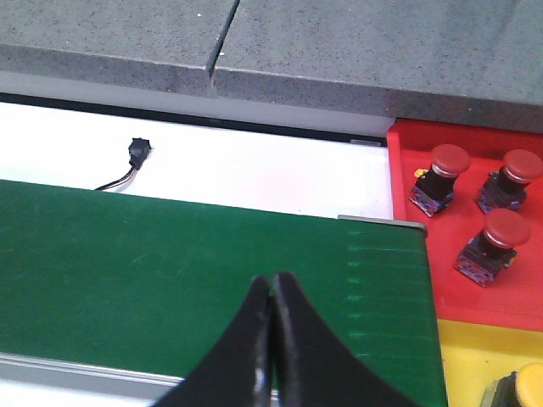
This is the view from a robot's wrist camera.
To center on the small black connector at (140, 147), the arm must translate left.
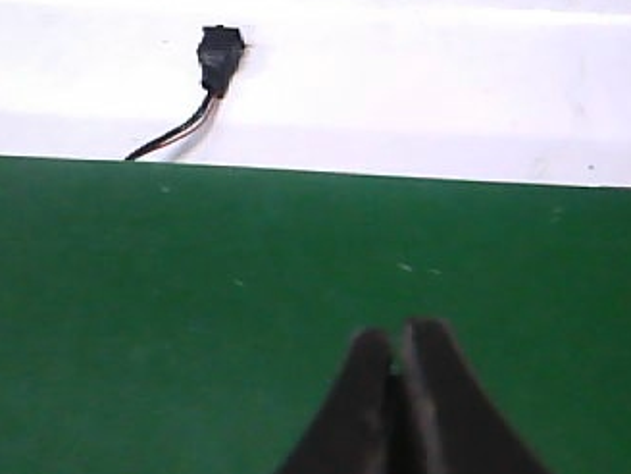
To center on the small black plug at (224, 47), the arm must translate left.
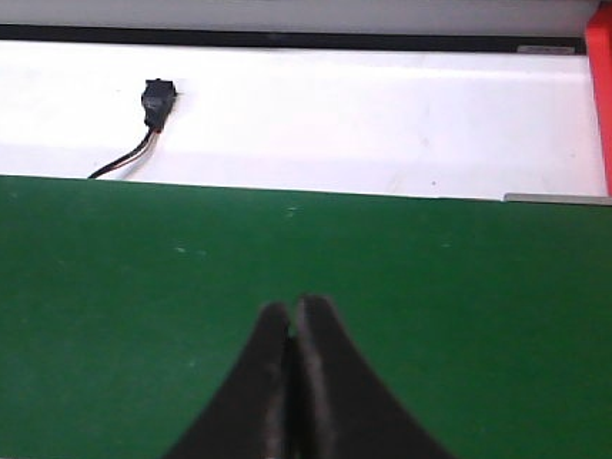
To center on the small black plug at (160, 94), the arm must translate left.
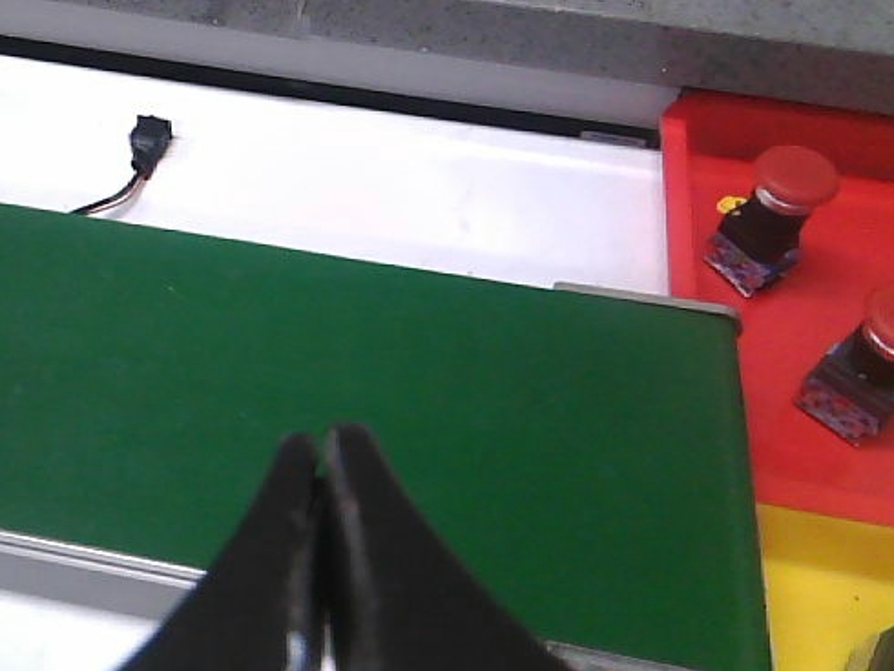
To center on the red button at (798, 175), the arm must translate right.
